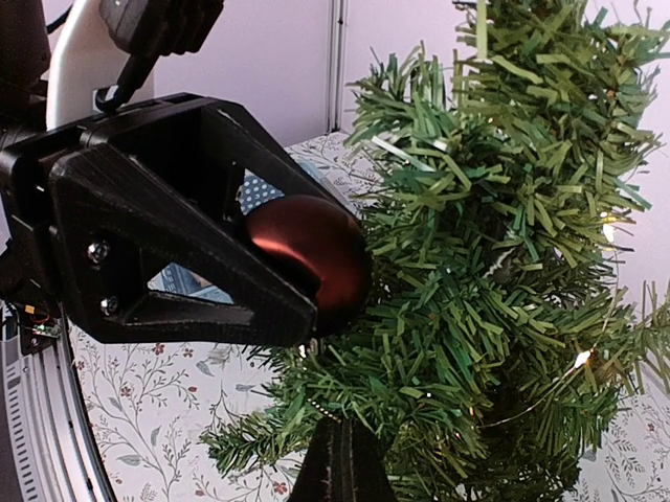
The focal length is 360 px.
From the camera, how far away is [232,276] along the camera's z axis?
0.086 m

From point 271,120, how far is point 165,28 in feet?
2.517

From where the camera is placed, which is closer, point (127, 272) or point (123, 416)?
point (127, 272)

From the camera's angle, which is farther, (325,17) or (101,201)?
(325,17)

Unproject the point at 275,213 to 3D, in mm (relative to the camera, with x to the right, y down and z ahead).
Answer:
(-18, -10, 101)

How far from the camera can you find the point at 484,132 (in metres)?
0.084

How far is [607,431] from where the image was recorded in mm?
353

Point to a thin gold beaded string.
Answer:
[325, 412]

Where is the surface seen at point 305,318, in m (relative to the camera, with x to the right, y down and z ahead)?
(-0.008, 0.018, 0.089)

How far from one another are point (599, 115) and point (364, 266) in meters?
0.079

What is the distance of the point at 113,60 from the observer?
93 mm

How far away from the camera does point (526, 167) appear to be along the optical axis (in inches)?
3.29

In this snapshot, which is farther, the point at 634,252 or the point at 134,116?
the point at 634,252

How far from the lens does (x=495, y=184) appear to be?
9.0 cm

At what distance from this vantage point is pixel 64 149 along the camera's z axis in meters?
0.089

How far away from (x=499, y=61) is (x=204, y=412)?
44.1cm

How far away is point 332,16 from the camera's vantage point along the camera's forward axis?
0.700 meters

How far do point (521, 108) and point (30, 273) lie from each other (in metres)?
0.153
